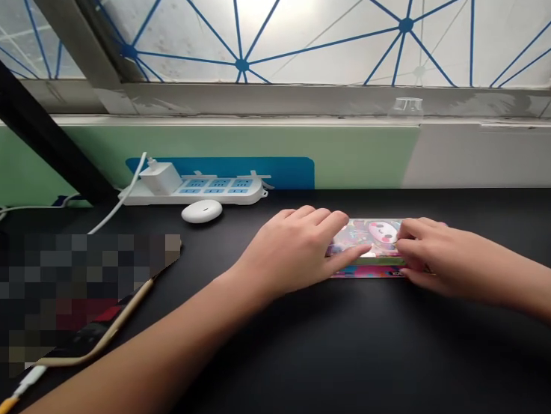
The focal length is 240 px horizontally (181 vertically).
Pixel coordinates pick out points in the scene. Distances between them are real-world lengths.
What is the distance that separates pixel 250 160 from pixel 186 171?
5.05 inches

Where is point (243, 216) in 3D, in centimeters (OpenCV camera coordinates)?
(-5.1, 1.9, 43.8)

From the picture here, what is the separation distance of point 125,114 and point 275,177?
0.307 m

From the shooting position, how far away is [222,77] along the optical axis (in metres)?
0.395

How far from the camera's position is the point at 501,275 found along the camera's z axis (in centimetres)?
16.8

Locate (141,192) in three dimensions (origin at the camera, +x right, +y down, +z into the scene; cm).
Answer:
(-22.0, -3.7, 45.5)

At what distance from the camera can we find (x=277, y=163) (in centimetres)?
45.8

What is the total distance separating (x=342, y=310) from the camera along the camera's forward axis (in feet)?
0.981

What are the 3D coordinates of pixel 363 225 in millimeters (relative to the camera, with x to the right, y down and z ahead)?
(125, 35, 326)

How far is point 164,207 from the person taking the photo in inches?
18.82

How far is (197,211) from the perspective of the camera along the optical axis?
16.19 inches

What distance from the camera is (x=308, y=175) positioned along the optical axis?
464 mm

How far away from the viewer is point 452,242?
0.673ft

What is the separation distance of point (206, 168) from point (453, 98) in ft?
1.656

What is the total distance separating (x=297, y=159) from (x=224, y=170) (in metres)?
0.146

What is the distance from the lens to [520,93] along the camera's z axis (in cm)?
32.4
